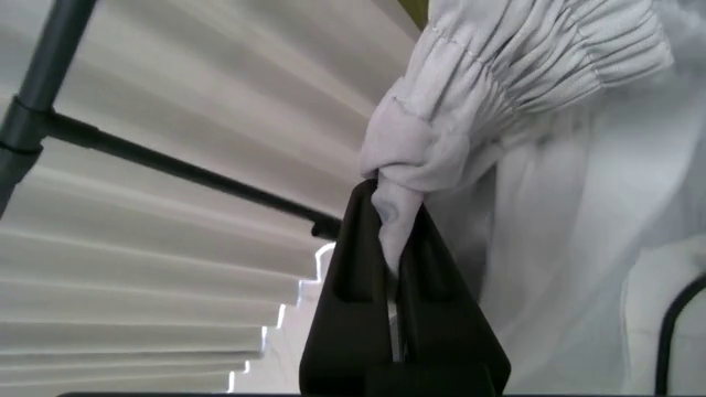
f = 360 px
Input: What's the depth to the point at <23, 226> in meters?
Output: 0.976 m
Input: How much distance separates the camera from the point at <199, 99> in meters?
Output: 1.012 m
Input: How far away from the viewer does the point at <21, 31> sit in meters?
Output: 0.738 m
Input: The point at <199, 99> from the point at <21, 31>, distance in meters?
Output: 0.379 m
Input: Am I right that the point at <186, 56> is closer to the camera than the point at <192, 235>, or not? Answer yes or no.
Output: Yes
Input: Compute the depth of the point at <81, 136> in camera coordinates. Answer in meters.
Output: 0.361 m
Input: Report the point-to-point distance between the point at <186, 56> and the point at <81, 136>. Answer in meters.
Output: 0.660 m
